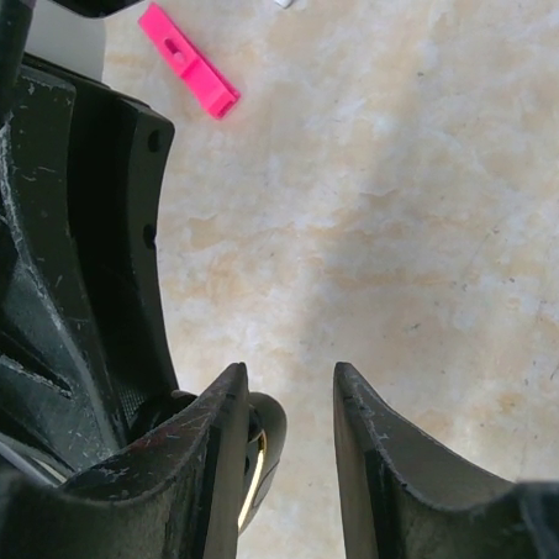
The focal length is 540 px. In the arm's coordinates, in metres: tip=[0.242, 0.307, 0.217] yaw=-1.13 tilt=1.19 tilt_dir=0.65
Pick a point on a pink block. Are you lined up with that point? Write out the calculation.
Pink block: at (215, 93)
Going straight down, the gripper lands at: (448, 412)
Gap right in the picture ≈ -0.164 m
Gap up in the picture ≈ 0.259 m
Picture right, in the arm's axes = (cos(yaw), sin(yaw)) = (cos(-1.13), sin(-1.13)) = (0.427, -0.904)
Picture up, in the arm's axes = (-sin(yaw), cos(yaw)) = (0.904, 0.427)
Move = gap right · picture right + gap up · picture up = -0.164 · (0.427, -0.904) + 0.259 · (0.904, 0.427) = (0.164, 0.259) m
Goal = tip + move = (0.242, 0.307) + (0.164, 0.259) = (0.406, 0.566) m
Length of the move = √(0.164² + 0.259²) = 0.307 m
Lined up (within 0.02 m)? 0.307 ≥ 0.02, so no
